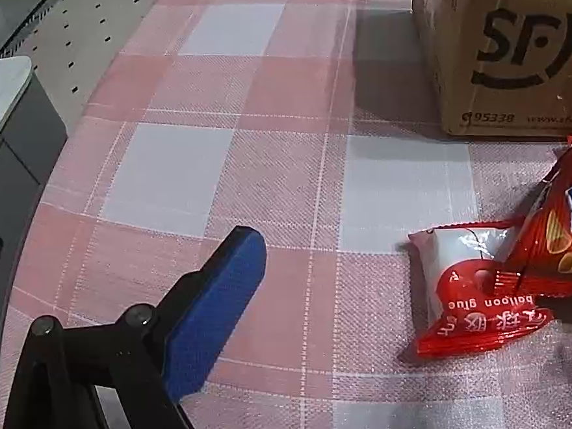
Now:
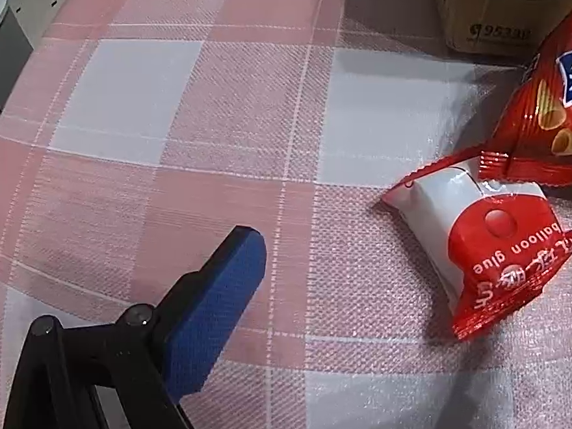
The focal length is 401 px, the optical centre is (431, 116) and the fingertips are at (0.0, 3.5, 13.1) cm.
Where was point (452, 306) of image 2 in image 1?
[452, 346]
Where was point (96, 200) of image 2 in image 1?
[147, 265]
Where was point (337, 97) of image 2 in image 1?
[352, 180]
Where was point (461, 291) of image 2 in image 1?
[458, 332]
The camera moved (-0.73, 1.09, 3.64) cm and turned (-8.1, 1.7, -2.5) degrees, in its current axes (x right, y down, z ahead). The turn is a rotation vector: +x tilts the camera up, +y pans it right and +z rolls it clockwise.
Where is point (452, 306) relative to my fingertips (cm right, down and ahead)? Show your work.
Match in image 1: (452, 346)
Lens distortion: too large to triangulate
Depth by eye ≈ 13.1 cm
Right of the camera ≈ 0.7 cm
Down from the camera ≈ 6.7 cm
From the fingertips = (right, down, depth) - fingertips = (0.7, 6.7, 13.1) - (0.0, 3.5, 13.1) = (0.7, 3.2, 0.0) cm
Between the fingers? no
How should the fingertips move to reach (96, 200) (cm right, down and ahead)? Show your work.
Match in image 1: (147, 265)
Lens distortion: too large to triangulate
Depth by eye ≈ 12.7 cm
Right of the camera ≈ -14.7 cm
Down from the camera ≈ 3.7 cm
From the fingertips = (right, down, depth) - fingertips = (-14.7, 3.7, 12.7) - (0.0, 3.5, 13.1) = (-14.7, 0.2, -0.4) cm
Between the fingers? no
